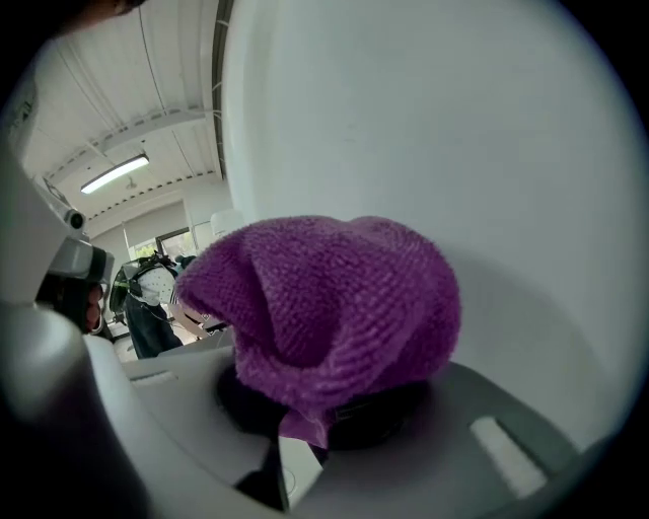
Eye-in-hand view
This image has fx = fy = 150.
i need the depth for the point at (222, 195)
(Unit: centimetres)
About 319 centimetres.
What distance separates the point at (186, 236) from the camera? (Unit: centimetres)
Around 308 centimetres.
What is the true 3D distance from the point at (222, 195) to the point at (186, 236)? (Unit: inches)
roughly 56 inches
